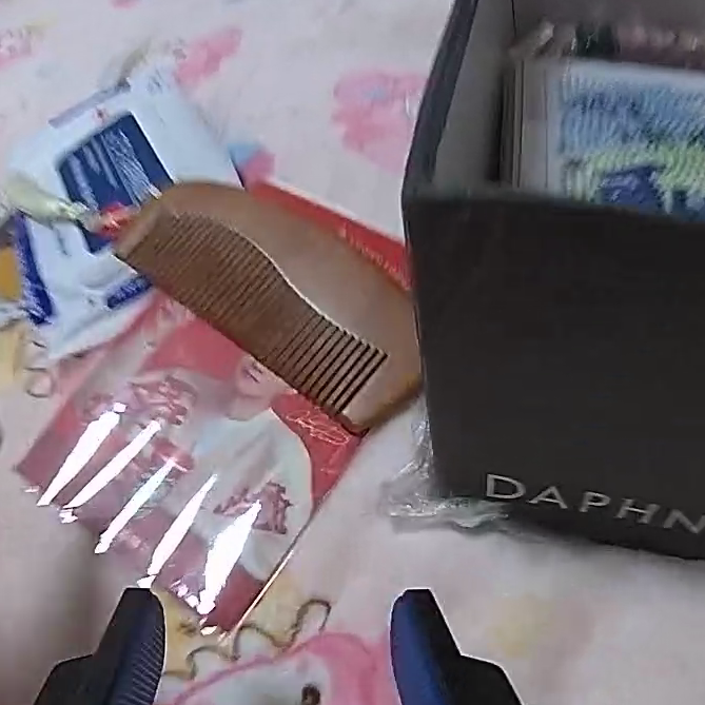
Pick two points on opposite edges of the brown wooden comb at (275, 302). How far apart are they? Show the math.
Real size ~ 4.9 cm
Edge pixels: (242, 347), (329, 231)
Apparent size = sqrt((329 - 242)**2 + (347 - 231)**2) = 145 px
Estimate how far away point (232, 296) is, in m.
0.211
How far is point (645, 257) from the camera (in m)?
0.081
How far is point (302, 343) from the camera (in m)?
0.200
